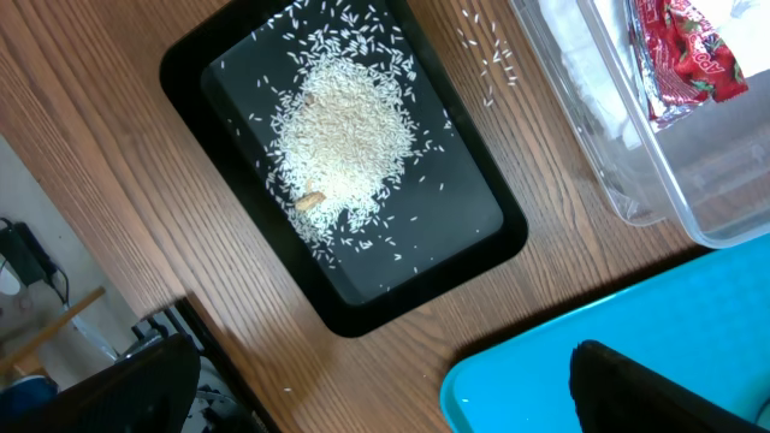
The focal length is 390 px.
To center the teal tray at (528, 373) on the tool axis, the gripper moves 0.137 meters to the right and 0.227 meters down.
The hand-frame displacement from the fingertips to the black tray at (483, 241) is 0.085 meters to the right, 0.099 meters down and 0.233 meters forward.
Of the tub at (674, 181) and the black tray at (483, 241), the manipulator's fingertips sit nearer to the tub.
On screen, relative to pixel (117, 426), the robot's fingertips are higher.
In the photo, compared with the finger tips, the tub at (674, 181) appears higher.
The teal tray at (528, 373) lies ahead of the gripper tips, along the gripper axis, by 0.200 meters.
